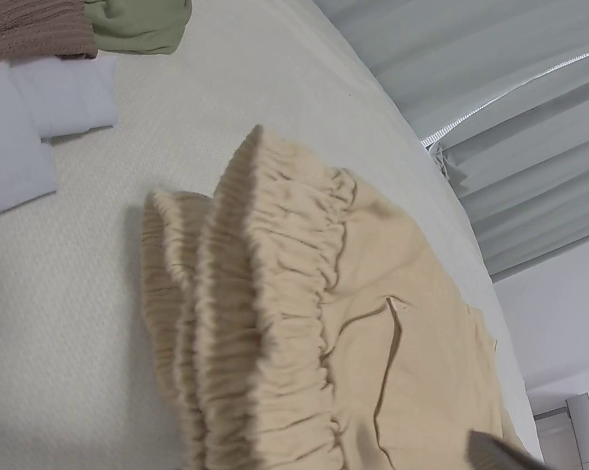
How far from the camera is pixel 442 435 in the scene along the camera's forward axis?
11.6cm

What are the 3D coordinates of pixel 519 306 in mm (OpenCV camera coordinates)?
(1613, 464, 1590)

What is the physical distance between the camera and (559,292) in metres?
1.415

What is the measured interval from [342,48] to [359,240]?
776mm

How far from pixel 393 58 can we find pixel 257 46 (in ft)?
3.205

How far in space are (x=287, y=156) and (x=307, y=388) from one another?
57 millimetres

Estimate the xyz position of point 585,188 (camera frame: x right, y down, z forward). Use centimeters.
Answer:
(166.5, -37.9, 114.2)

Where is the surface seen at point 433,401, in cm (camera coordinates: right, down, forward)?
(7.2, 8.8, 12.2)

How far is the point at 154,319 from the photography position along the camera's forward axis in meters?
0.076

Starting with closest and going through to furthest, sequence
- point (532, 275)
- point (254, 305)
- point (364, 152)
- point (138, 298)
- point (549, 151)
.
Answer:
point (254, 305) < point (138, 298) < point (364, 152) < point (549, 151) < point (532, 275)

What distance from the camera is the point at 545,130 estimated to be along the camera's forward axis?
3.237ft

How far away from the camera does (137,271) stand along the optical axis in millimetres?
89

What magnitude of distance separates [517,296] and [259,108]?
2.228 meters

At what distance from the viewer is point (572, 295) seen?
1.339 meters

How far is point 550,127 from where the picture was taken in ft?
3.162

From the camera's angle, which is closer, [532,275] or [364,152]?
[364,152]

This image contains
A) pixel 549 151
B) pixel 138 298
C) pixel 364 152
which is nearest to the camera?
pixel 138 298

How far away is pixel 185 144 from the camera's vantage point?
5.22 inches

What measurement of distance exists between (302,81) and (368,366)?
0.938 ft

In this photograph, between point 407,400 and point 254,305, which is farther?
point 407,400

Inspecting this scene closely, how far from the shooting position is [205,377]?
5.1 centimetres
